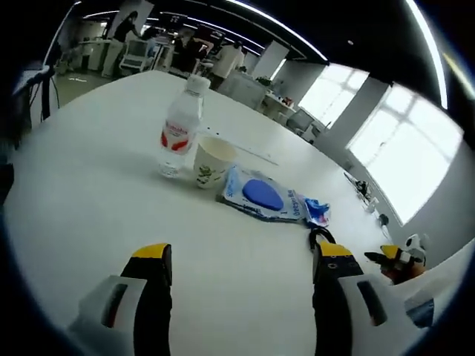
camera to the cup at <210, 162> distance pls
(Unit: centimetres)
About 24.5 cm.
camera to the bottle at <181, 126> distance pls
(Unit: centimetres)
About 19.9 cm.
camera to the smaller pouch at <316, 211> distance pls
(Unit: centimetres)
About 40.3 cm.
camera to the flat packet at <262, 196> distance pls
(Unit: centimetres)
About 34.5 cm.
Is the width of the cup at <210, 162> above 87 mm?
no
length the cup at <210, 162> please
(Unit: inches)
Looks like 3.7 in.
